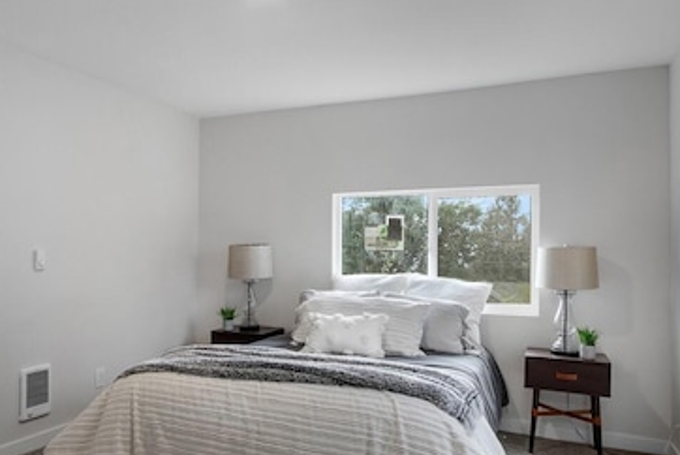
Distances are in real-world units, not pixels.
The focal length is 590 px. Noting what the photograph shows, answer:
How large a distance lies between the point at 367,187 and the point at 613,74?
1.73 meters

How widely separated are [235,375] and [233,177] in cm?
255

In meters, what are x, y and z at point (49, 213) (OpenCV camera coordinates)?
(-1.77, -0.08, 3.45)

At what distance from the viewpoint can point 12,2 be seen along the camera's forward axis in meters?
2.68

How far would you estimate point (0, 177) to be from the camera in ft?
10.3

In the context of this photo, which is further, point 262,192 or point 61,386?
point 262,192

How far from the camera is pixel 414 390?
232 centimetres

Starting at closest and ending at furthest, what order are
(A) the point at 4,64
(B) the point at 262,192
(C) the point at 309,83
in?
(A) the point at 4,64, (C) the point at 309,83, (B) the point at 262,192

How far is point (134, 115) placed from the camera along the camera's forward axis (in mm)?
4173

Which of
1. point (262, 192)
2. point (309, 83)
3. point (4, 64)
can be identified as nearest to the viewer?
point (4, 64)

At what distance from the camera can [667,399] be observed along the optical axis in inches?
144

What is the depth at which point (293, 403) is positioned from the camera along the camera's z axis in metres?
2.36

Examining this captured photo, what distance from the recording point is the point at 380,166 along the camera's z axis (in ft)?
14.5

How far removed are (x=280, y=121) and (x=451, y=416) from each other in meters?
3.06

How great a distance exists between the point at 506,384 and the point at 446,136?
5.72 ft

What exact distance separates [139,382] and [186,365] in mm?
221

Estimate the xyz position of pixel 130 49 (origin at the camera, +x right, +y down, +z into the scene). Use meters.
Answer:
(-1.21, -1.01, 3.32)

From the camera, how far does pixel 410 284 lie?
412 cm

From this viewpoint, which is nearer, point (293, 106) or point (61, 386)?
point (61, 386)

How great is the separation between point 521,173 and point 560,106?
19.2 inches

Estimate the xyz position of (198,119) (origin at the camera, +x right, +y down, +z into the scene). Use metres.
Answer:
(-1.21, -0.91, 4.94)

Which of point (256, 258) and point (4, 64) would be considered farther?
point (256, 258)

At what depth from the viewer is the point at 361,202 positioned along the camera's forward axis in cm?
456
